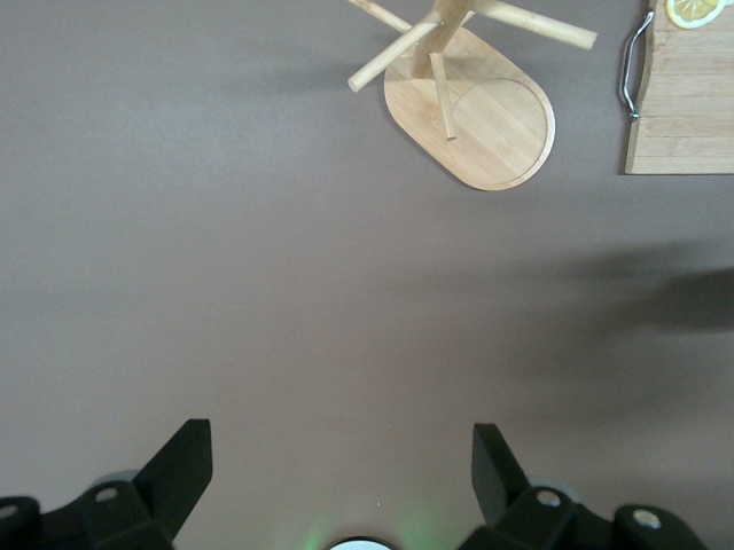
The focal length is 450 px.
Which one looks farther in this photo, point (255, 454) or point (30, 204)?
point (255, 454)

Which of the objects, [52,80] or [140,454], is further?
[140,454]

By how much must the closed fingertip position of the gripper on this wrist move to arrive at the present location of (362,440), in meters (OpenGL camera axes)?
(-0.001, -0.173, -0.484)

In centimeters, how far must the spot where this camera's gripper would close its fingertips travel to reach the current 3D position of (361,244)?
42.1

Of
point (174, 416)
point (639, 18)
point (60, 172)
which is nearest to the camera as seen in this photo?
point (639, 18)

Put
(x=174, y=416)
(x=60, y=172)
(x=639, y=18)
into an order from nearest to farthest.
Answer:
(x=639, y=18) → (x=60, y=172) → (x=174, y=416)

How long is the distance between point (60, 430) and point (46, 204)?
0.333 metres

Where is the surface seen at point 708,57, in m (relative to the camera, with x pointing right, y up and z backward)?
(0.378, 0.249, -0.495)

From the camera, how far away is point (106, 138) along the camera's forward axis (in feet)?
1.766

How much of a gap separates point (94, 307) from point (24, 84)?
0.925 feet

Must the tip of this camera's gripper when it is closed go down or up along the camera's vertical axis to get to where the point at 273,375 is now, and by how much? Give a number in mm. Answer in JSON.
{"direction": "down", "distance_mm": 71}

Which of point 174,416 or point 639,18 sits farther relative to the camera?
point 174,416

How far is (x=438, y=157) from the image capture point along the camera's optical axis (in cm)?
53.4

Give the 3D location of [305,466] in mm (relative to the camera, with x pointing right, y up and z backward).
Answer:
(-97, -280, -662)

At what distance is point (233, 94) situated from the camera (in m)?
0.524

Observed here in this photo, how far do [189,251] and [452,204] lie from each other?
13.48 inches

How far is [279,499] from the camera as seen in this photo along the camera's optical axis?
678 millimetres

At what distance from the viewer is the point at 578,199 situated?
0.554 meters

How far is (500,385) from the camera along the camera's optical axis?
0.623 metres

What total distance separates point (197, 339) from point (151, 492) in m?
0.527

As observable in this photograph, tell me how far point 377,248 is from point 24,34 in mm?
477

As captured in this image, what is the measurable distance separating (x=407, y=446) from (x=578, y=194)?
16.49 inches

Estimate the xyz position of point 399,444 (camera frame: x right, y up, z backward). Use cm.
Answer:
(4.3, -24.1, -65.0)

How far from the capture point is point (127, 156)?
1.784ft

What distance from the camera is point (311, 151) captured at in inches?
21.31

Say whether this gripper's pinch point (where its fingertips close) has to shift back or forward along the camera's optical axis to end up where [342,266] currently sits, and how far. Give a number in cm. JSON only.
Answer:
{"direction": "forward", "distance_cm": 41.5}

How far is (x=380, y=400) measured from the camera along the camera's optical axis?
0.631m
